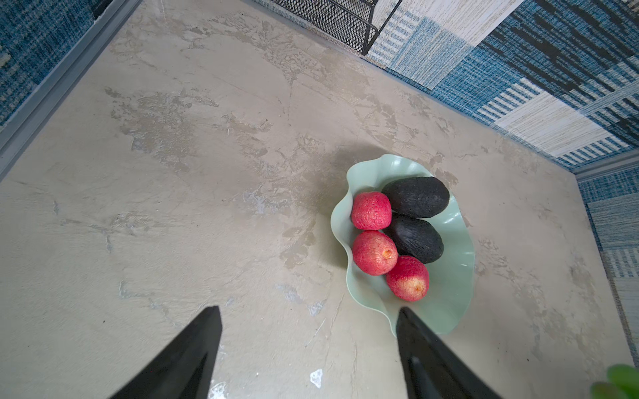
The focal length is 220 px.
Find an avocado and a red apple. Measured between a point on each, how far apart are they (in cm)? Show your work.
Avocado: at (418, 196), depth ≈ 31.9 cm
Red apple: at (373, 247), depth ≈ 29.3 cm
Gap across the image ≈ 9.5 cm
Depth gap = 31.9 - 29.3 = 2.6 cm
Straight-line distance = √(gap across the image² + depth gap²) = √(9.5² + 2.6²) = 9.8 cm
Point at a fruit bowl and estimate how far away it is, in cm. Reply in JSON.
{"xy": [442, 306], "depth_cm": 31.0}
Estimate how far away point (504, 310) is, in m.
0.40
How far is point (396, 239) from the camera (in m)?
0.33
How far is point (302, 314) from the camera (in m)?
0.28
